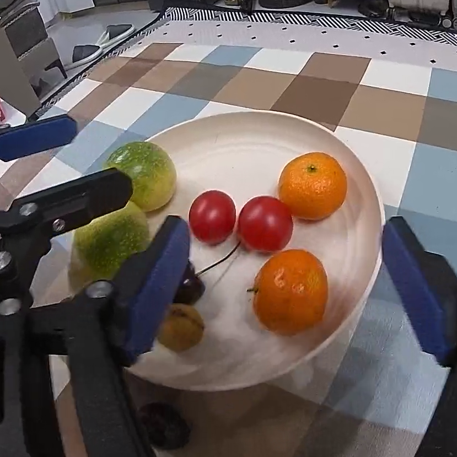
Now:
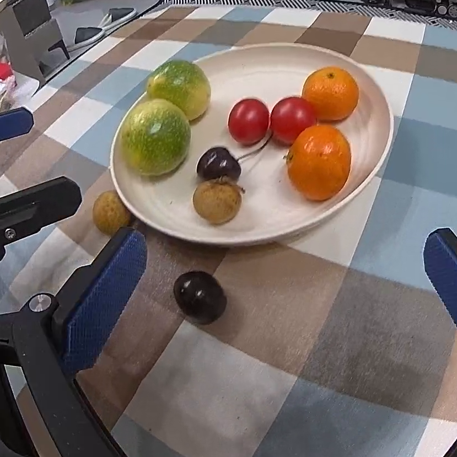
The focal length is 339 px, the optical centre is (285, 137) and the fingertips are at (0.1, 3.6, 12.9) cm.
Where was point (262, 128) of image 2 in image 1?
[228, 231]
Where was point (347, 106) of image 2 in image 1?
[330, 205]
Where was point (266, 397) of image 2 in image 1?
out of view
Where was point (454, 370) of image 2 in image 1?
out of view
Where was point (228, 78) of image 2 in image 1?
[200, 150]
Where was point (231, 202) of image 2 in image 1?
[191, 336]
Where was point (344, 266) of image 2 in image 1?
[319, 405]
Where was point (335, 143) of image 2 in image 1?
[307, 282]
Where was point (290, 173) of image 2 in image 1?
[256, 308]
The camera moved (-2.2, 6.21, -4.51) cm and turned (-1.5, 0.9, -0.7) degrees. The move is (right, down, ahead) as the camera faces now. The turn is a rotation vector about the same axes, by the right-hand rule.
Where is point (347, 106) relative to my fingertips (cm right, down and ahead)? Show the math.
Same point in image 1: (330, 205)
Lens distortion: small
With the camera's turn undone = (330, 205) rotated by (1.5, -0.9, 0.7) degrees = (324, 196)
Disparity in y = 196 - 106 = 90 px
Pixels from centre = 196 - 137 = 59 px
Depth = (focal length * move down - pixels from centre * move ahead) / disparity = (339 * 6.21 - 59 * (-4.51)) / 90 = (2105.19 - (-266.09)) / 90 = 2371.28 / 90 = 26.3 cm
Right of the camera = (x - centre x) * depth / focal length = (347 - 285) * 26.3 / 339 = 4.8 cm
Down from the camera = (y - centre y) * depth / focal length = (106 - 137) * 26.3 / 339 = -2.4 cm
Offset = (right, down, depth) - fingertips = (4.8, -2.4, 26.3) - (0.1, 3.6, 12.9) = (4.7, -6.0, 13.4) cm
Between the fingers? no
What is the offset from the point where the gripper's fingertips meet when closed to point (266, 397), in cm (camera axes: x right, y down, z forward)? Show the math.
Same point in image 1: out of view, so can't triangulate
Depth by eye ~ 13.3 cm
Right of the camera ~ -1.0 cm
Down from the camera ~ 13.1 cm
Offset = (right, down, depth) - fingertips = (-1.0, 13.1, 13.3) - (0.1, 3.6, 12.9) = (-1.1, 9.5, 0.4) cm
Between the fingers? no
